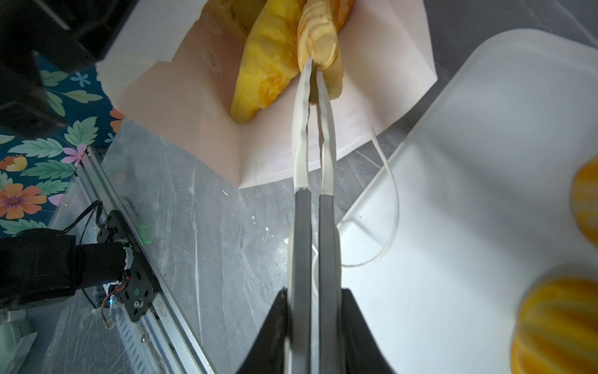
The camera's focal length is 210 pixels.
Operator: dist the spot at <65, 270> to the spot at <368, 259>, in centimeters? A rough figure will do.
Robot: The distance is about 40cm.
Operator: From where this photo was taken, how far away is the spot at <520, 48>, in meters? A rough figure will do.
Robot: Close to 0.19m.
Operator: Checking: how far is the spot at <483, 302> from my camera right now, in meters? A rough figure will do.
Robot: Roughly 0.18m.
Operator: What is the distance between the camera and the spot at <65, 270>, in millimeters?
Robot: Depth: 281mm.
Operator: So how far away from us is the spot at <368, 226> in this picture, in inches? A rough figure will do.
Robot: About 9in.
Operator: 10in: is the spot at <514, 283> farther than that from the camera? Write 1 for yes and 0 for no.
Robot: 0
